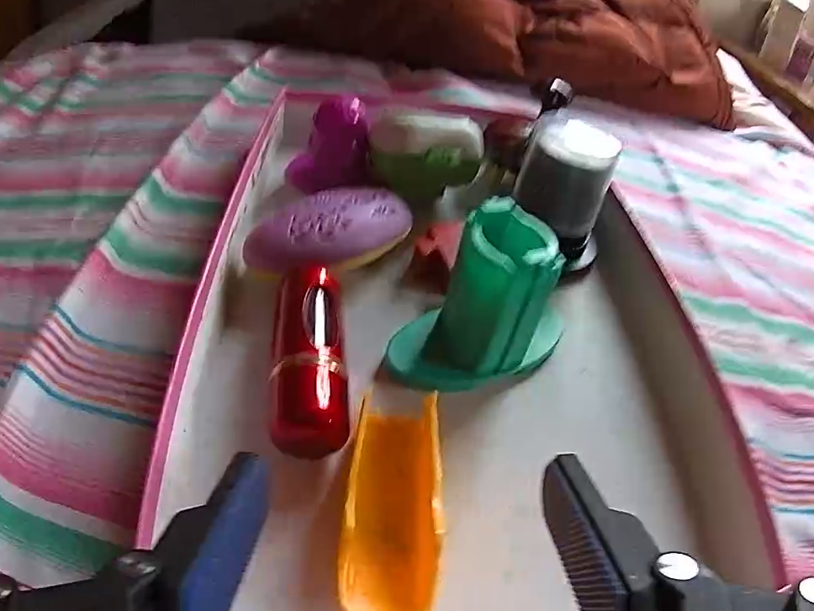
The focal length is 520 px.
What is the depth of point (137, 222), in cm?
23.0
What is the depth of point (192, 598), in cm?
6.8
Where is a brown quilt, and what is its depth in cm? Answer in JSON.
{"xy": [610, 22], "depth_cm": 44.3}
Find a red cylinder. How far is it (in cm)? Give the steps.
Position in the image: (307, 383)
Opposite edges: (272, 363), (344, 363)
Size in pixels = 344 - 272 = 72 px
Actual size ≈ 2.3 cm
Distance from the camera = focal length × actual size / size in pixels = 520 × 2.3 / 72 = 16.6 cm
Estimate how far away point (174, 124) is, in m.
0.31
